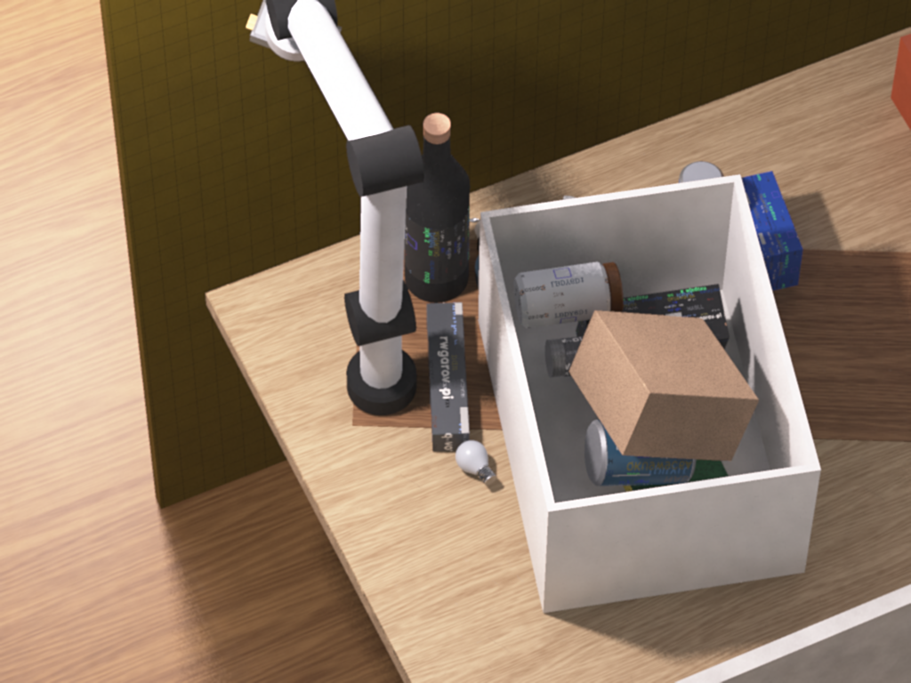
Tell me how wide the box @ 663,386 is. Tell me briefly.
Answer: 0.7 feet or so.
distance from camera to the box @ 663,386? Tell me briefly.
Answer: About 13.9 feet from the camera.
Can you tell how far the bottle @ 438,220 is from the camera? Answer in a sentence.
Answer: I'd say 14.7 feet.
how far away is the bulb @ 475,461 from the camera in this shot
Tell me briefly.
Answer: Around 14.6 feet.
